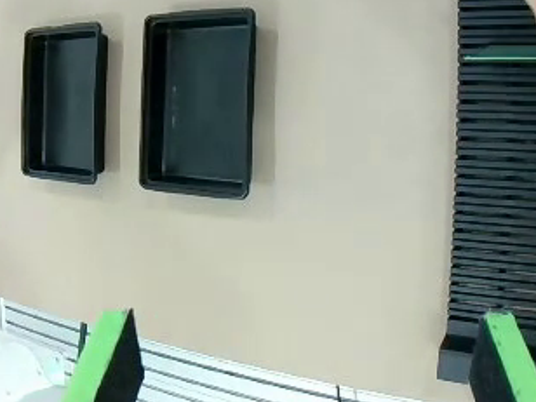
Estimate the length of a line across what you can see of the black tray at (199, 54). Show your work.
True span ≈ 18.9 cm
Opposite edges: (194, 193), (200, 10)
Apparent span = √((200 − 194)² + (193 − 10)²) = 183 px
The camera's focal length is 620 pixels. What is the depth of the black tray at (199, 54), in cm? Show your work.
Distance = focal length × true span ÷ apparent span = 620 × 18.9 ÷ 183 = 64.0 cm
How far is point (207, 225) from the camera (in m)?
0.668
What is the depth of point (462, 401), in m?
0.549
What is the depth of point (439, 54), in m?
0.545
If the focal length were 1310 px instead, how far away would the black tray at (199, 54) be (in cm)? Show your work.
Distance = focal length × true span ÷ apparent span = 1310 × 18.9 ÷ 183 = 135.3 cm
